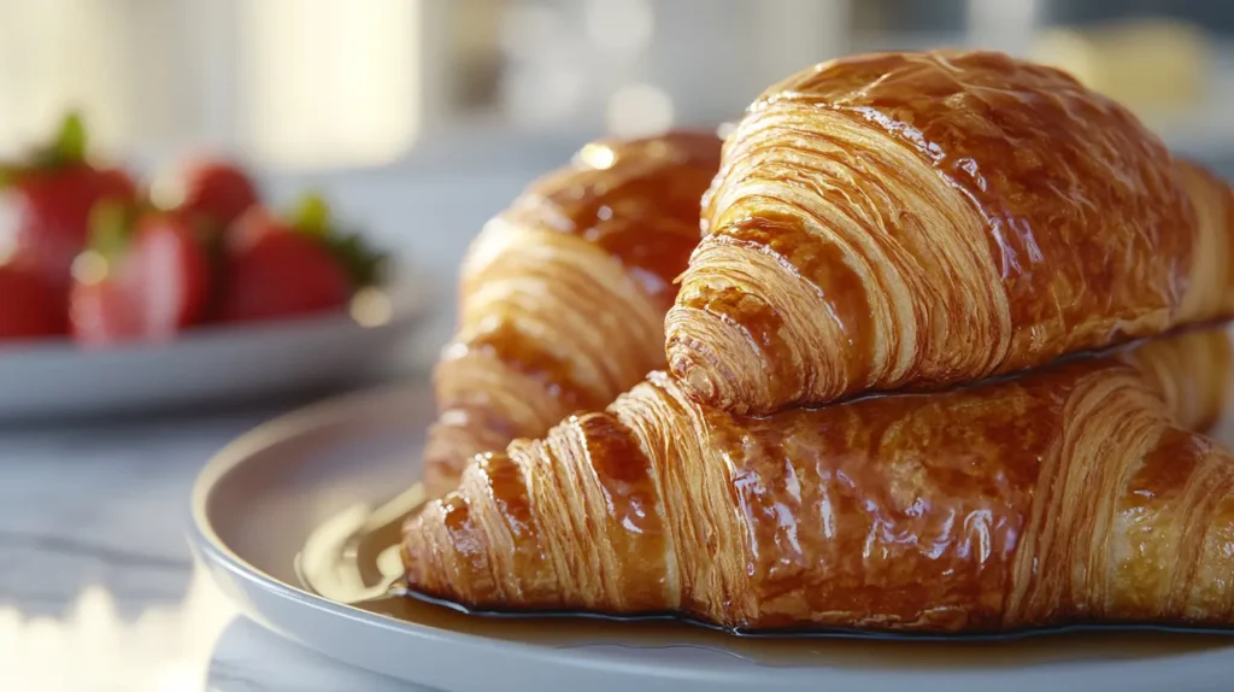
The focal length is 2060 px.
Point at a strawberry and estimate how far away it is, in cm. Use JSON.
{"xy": [292, 264], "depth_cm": 57.3}
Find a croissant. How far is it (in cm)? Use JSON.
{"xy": [568, 295], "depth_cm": 41.8}
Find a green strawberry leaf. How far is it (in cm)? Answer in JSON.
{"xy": [340, 241], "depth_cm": 62.0}
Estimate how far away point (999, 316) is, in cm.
37.2
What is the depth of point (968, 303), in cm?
37.0
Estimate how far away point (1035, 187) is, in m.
0.375
